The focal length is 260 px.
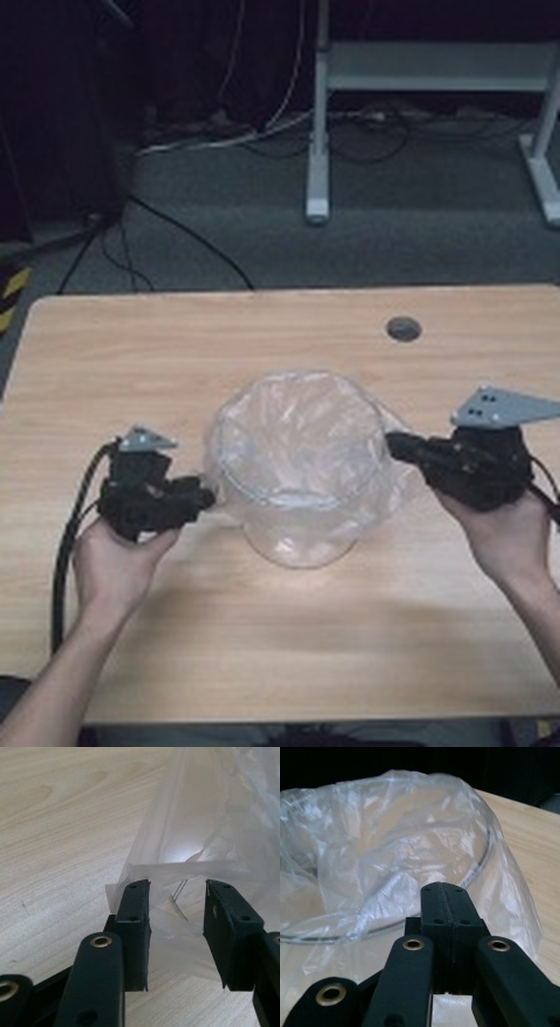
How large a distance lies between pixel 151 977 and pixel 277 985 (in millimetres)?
104

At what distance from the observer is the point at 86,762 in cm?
22.4

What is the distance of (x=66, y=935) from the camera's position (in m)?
0.157

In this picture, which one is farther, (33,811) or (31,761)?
(31,761)

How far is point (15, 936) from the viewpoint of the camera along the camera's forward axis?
152 mm

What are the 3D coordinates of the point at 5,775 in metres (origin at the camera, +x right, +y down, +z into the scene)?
(-0.104, -0.086, 0.201)

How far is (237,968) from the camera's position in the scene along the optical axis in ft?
0.251

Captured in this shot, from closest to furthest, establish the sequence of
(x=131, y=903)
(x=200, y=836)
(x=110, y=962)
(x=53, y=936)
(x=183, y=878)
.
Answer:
(x=110, y=962), (x=131, y=903), (x=53, y=936), (x=183, y=878), (x=200, y=836)

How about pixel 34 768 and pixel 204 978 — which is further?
pixel 34 768

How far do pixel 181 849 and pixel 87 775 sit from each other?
0.336 ft

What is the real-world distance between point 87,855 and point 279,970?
0.491 ft

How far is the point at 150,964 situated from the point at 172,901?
0.045 metres

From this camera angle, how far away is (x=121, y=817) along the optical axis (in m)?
0.204

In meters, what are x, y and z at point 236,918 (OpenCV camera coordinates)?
(0.029, 0.010, 0.076)

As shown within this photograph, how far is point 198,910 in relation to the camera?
0.576ft

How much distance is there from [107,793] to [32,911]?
114 millimetres

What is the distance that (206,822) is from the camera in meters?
0.209

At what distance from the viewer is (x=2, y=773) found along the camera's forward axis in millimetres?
201

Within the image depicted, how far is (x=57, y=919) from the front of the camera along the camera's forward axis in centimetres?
16.1

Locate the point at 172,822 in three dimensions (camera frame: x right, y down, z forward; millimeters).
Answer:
(27, -53, 208)

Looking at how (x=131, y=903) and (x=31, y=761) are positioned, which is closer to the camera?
(x=131, y=903)

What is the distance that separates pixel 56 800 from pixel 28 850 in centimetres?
5.0

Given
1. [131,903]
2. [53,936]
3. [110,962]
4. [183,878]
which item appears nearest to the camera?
[110,962]
